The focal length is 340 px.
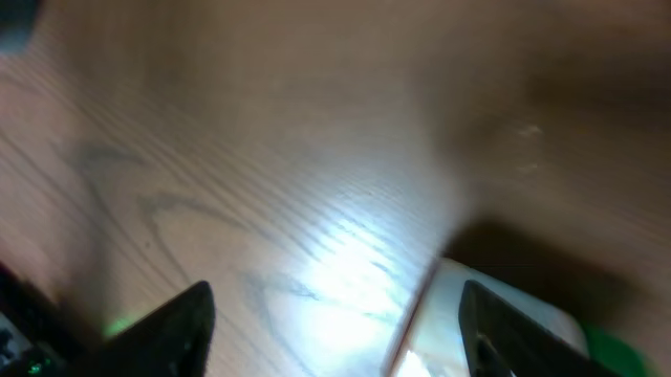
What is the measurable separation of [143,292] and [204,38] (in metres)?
0.208

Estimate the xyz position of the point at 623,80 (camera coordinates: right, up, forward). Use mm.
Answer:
(129, 47, 149)

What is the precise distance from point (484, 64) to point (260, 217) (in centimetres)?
16.0

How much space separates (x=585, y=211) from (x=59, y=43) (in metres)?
0.395

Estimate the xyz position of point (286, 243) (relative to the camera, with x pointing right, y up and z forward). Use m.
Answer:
(-0.030, -0.037, 0.222)

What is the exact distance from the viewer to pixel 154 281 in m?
0.274

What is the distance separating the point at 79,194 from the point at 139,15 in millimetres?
164

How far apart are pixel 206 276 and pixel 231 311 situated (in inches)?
1.25

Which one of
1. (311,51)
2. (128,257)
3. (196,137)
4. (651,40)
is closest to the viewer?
(651,40)

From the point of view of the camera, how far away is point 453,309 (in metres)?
0.124

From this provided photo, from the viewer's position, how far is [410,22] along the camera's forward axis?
179mm

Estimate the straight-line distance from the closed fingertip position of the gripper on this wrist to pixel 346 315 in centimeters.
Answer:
12.6

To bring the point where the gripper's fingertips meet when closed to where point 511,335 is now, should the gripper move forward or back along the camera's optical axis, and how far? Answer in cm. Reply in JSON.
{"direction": "back", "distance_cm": 3.0}

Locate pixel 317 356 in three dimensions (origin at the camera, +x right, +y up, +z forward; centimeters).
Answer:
(-1.0, -11.2, 22.4)

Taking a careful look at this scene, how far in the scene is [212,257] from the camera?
0.812 feet

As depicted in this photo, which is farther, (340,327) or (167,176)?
(167,176)

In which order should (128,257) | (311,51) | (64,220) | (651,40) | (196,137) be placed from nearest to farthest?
(651,40) → (311,51) → (196,137) → (128,257) → (64,220)

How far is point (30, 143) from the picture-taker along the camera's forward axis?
1.038 ft

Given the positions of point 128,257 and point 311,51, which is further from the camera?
point 128,257

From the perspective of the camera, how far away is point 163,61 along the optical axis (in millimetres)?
244

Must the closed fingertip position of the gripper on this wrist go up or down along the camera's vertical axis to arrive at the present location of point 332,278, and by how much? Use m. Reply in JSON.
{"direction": "down", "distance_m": 0.022}

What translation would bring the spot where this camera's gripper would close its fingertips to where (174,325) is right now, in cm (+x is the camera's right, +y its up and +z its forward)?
(-3.7, 0.2, -1.5)

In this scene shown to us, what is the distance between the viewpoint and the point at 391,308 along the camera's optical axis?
0.659 feet

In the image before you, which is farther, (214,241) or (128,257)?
(128,257)

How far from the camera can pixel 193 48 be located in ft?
0.764

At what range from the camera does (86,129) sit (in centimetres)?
28.4

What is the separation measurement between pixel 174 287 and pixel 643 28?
1.051 feet
